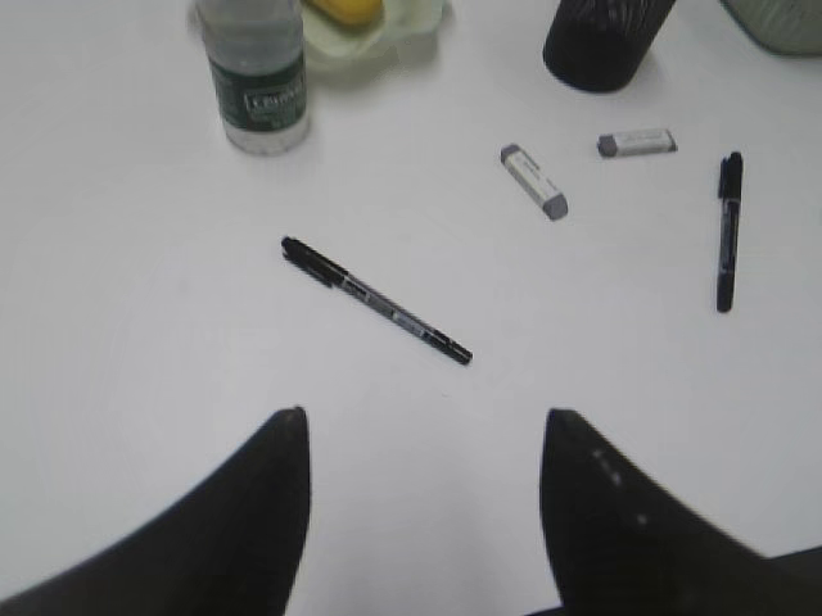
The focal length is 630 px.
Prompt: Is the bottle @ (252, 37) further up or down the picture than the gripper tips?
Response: up

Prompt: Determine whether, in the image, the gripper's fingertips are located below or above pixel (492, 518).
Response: above

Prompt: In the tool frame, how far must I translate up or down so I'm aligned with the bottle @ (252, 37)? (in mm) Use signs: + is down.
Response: -74

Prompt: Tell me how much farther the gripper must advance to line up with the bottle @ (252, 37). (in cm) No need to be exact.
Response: 28

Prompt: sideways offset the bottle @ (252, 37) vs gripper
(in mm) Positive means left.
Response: +93

